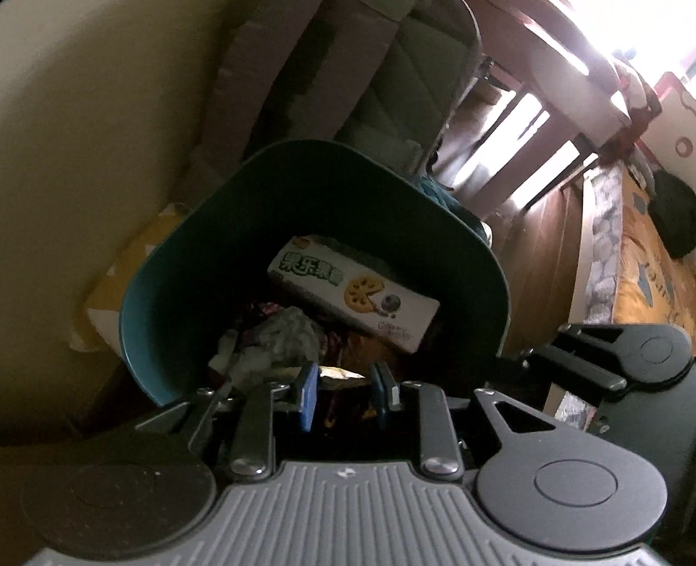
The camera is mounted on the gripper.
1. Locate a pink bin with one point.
No pink bin visible
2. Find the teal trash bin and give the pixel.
(141, 278)
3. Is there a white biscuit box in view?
Yep
